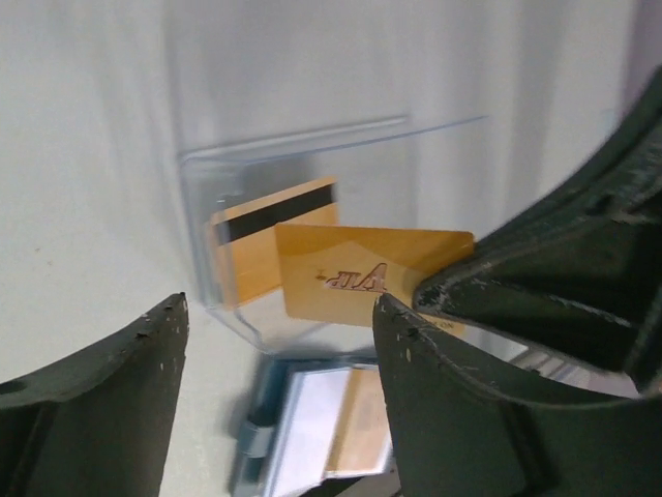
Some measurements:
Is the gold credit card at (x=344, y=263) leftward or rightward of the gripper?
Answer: right
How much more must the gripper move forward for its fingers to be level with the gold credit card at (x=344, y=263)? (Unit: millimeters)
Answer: 42
